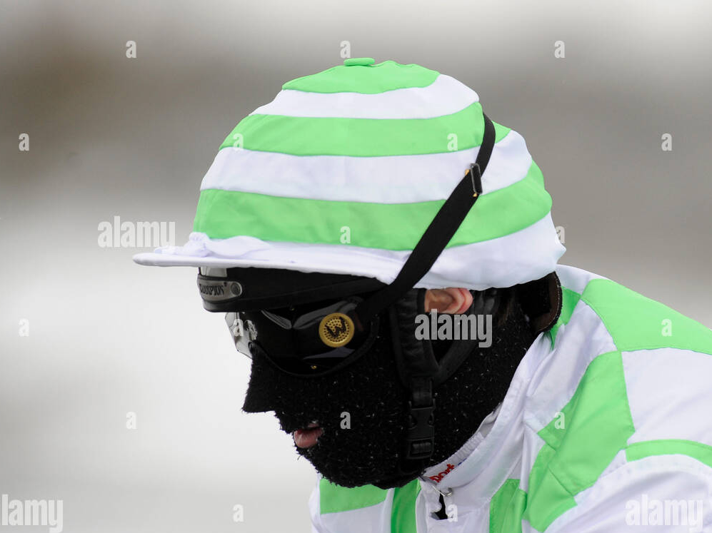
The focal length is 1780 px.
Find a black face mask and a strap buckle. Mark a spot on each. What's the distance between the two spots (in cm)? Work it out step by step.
Black face mask: pixel (383, 404), depth ≈ 144.1 cm
Strap buckle: pixel (420, 432), depth ≈ 144.6 cm
Difference across the image ≈ 3.7 cm
Depth difference = 144.6 − 144.1 = 0.5 cm
Total distance = √(difference across the image² + depth difference²) = √(3.7² + 0.5²) = 3.7 cm
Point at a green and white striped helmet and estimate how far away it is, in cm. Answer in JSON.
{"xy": [368, 184], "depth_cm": 136.3}
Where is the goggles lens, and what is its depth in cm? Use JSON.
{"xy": [303, 336], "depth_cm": 140.2}
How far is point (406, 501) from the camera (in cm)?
162.5
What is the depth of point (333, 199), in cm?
135.9
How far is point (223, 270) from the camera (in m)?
1.393
